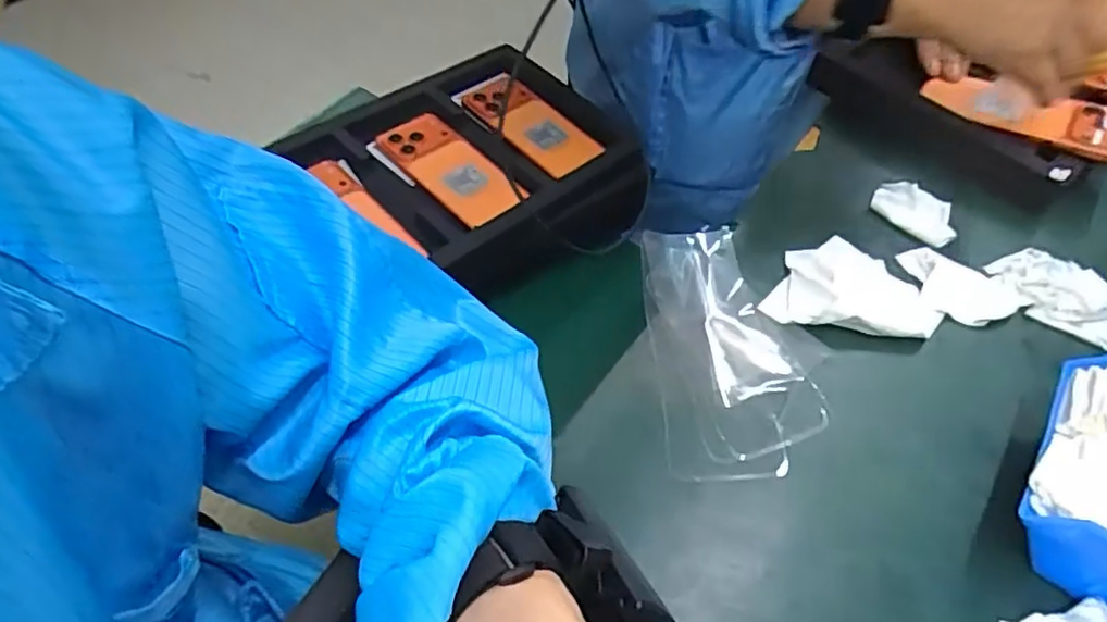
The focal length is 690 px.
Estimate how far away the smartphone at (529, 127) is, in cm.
75.1
